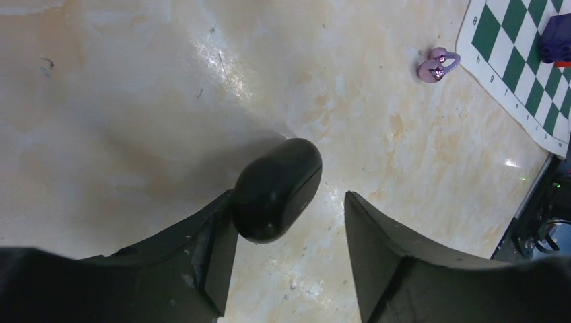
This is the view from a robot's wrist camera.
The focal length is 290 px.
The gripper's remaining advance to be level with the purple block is 220 millimeters.
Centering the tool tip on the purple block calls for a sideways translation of 284 millimeters to the right.
